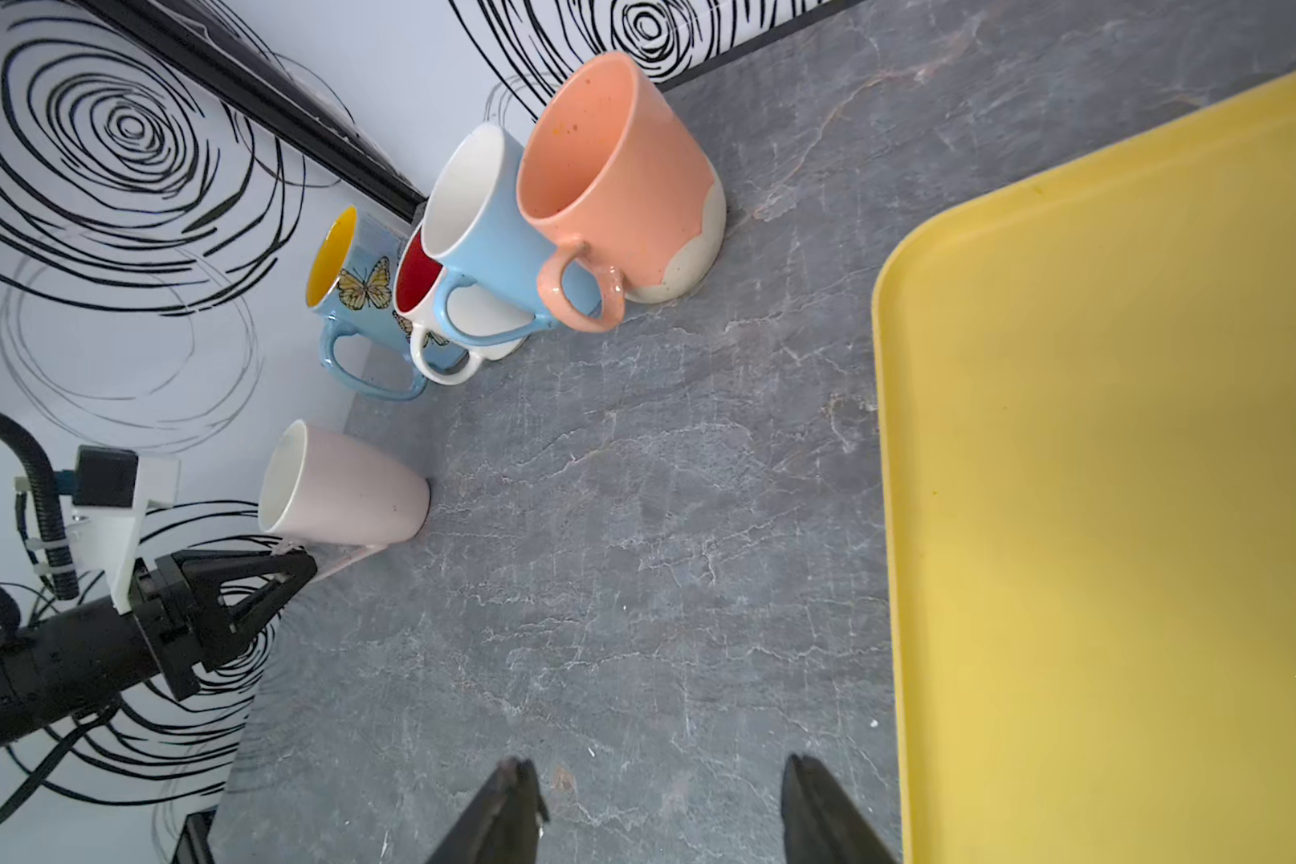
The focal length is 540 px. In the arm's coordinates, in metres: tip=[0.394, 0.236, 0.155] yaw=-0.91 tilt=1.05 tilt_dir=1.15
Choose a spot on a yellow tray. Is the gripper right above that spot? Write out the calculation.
Yellow tray: at (1159, 333)
Where the gripper would land: (898, 747)
Error right in the picture ≈ 0.106 m
Error up in the picture ≈ 0.119 m
Picture right, in the arm's axes = (cos(yaw), sin(yaw)) = (cos(-0.91), sin(-0.91)) = (0.614, -0.790)
Picture up, in the arm's axes = (-sin(yaw), cos(yaw)) = (0.790, 0.614)
Move = error right * picture right + error up * picture up = 0.106 * (0.614, -0.790) + 0.119 * (0.790, 0.614) = (0.159, -0.011) m
New position = tip + move = (0.394, 0.236) + (0.159, -0.011) = (0.553, 0.225) m
Length of the move = sqrt(0.159^2 + (-0.011)^2) = 0.159 m
Lined up (within 0.02 m)? 0.159 >= 0.02, so no
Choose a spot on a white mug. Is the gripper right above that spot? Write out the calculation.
White mug: at (340, 494)
Where the gripper would land: (898, 747)
Error right in the picture ≈ -0.340 m
Error up in the picture ≈ 0.154 m
Picture right, in the arm's axes = (cos(yaw), sin(yaw)) = (cos(-0.91), sin(-0.91)) = (0.614, -0.790)
Picture up, in the arm's axes = (-sin(yaw), cos(yaw)) = (0.790, 0.614)
Move = error right * picture right + error up * picture up = -0.340 * (0.614, -0.790) + 0.154 * (0.790, 0.614) = (-0.087, 0.363) m
New position = tip + move = (0.394, 0.236) + (-0.087, 0.363) = (0.307, 0.599) m
Length of the move = sqrt((-0.087)^2 + 0.363^2) = 0.373 m
Lined up (within 0.02 m)? 0.373 >= 0.02, so no
